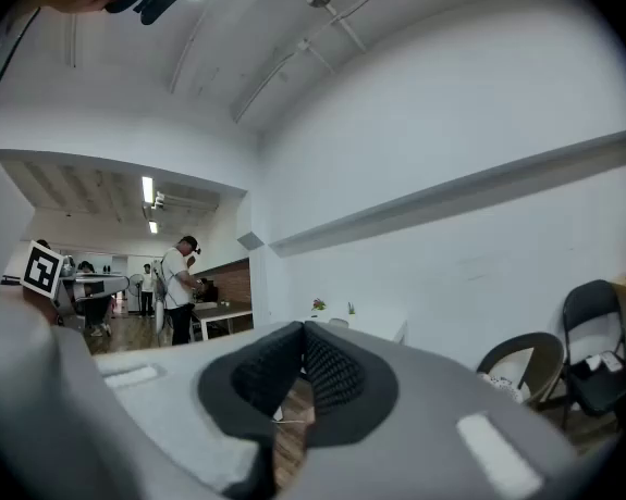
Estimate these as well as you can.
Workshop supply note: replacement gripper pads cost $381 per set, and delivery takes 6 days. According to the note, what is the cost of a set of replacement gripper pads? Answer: $381
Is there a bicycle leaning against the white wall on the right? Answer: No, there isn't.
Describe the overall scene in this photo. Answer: A wide-angle view shows a white-walled indoor room with folding chairs on the right and a large opening on the left leading to another area. Several people are in that area, including one standing near a table. A gripper with dark textured pads fills the foreground.
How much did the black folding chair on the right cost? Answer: The photo can't tell us that.
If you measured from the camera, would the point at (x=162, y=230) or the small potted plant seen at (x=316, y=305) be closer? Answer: the small potted plant seen at (x=316, y=305)
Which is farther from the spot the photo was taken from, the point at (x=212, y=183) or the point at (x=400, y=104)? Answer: the point at (x=212, y=183)
